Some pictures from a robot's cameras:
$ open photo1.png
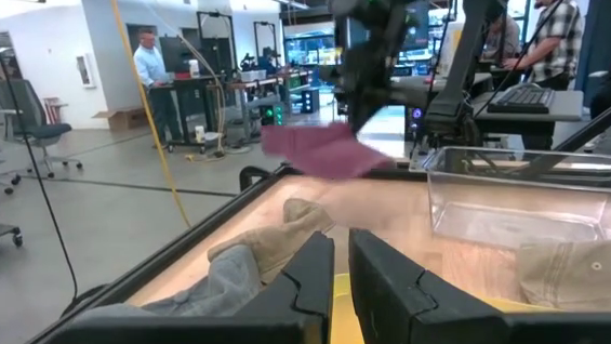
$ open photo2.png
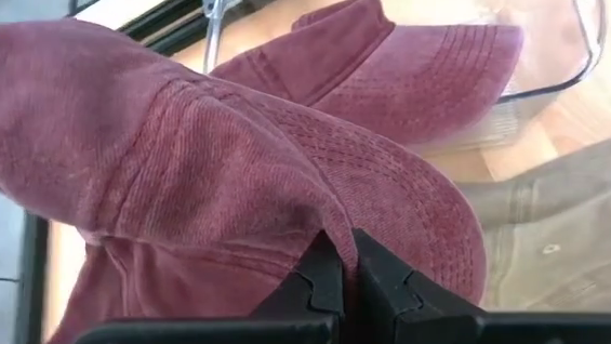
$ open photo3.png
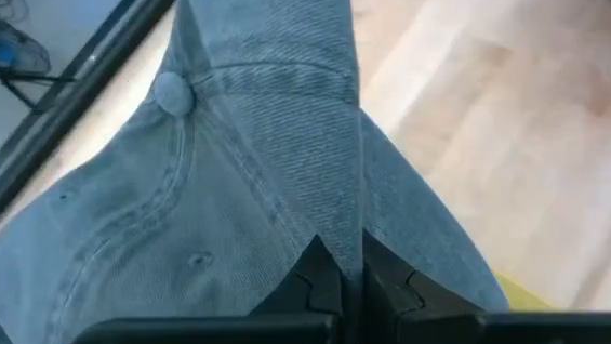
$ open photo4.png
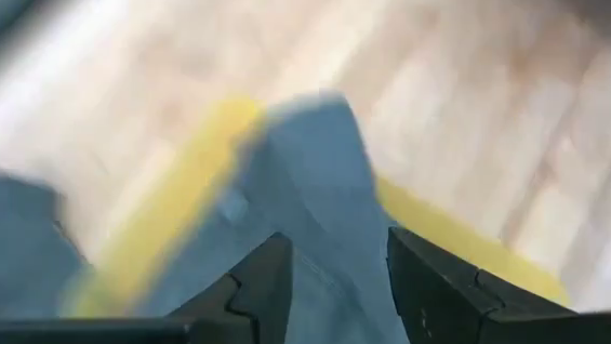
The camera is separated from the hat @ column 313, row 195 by 26.8 cm.
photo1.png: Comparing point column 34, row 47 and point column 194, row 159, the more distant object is point column 34, row 47.
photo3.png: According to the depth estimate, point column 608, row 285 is 27.1 cm from the camera.
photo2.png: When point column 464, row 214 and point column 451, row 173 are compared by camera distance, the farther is point column 451, row 173.
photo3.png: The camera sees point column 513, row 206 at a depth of 30.1 cm.
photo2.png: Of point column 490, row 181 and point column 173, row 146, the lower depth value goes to point column 173, row 146.
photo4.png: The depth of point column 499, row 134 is 31.3 cm.
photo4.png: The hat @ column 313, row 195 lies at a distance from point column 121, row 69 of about 24.0 cm.
